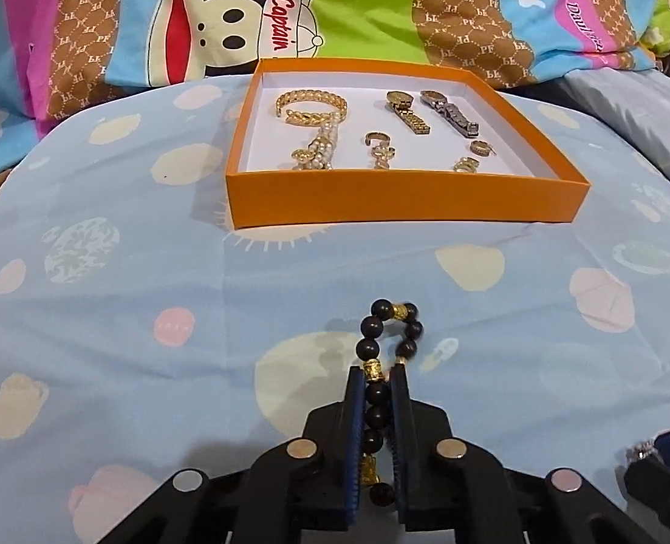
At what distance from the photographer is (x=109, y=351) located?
138mm

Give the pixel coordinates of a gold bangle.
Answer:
(311, 102)

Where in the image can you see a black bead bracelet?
(390, 333)

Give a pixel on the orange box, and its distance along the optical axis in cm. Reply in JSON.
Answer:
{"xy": [407, 198], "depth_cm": 18.3}

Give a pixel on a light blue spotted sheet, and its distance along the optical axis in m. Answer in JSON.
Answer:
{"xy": [103, 280], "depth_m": 0.164}

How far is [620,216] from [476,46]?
1.006ft

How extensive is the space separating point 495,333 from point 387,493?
83mm

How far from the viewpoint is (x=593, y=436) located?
4.51 inches

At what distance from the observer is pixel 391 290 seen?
0.538 ft

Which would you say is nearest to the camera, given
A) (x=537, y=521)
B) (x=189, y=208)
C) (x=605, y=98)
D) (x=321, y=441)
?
(x=537, y=521)

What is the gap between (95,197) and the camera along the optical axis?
0.681 feet

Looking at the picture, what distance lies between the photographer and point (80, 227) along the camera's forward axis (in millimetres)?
189

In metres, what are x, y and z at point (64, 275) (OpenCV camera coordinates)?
(-0.148, 0.001, 0.164)

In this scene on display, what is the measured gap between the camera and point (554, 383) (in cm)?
13.2

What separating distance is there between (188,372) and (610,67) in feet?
2.38

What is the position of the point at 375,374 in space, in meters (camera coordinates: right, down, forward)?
(0.013, 0.035, 0.125)

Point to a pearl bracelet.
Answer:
(319, 152)

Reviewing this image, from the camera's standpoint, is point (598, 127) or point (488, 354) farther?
point (598, 127)

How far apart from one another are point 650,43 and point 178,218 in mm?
1105

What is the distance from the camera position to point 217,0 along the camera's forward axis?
334mm

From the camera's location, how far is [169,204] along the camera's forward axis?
20.1 centimetres

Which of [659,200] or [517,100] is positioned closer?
[659,200]
